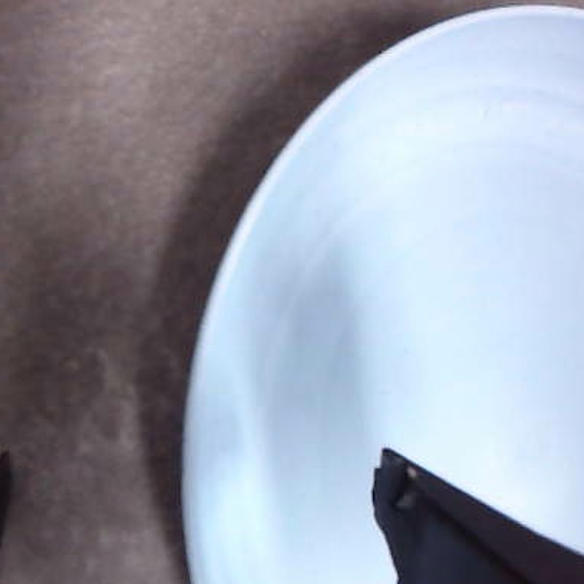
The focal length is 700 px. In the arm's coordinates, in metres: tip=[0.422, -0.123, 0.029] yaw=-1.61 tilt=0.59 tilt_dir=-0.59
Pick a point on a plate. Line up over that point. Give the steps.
Plate: pixel (444, 290)
Where the gripper would land: (193, 475)
Offset right in the image ≈ 0.068 m
Offset up in the image ≈ 0.042 m
Image right, in the arm's axes = (cos(yaw), sin(yaw)) = (cos(-1.61), sin(-1.61)) = (-0.039, -0.999)
Image up, in the arm's axes = (-sin(yaw), cos(yaw)) = (0.999, -0.039)
Move = offset right × image right + offset up × image up = 0.068 × (-0.039, -0.999) + 0.042 × (0.999, -0.039) = (0.039, -0.070) m
New position = tip + move = (0.422, -0.123) + (0.039, -0.070) = (0.461, -0.193) m
Distance to move = √(0.039² + (-0.070)²) = 0.080 m
Already lined up (within 0.02 m)? 0.080 ≥ 0.02, so no
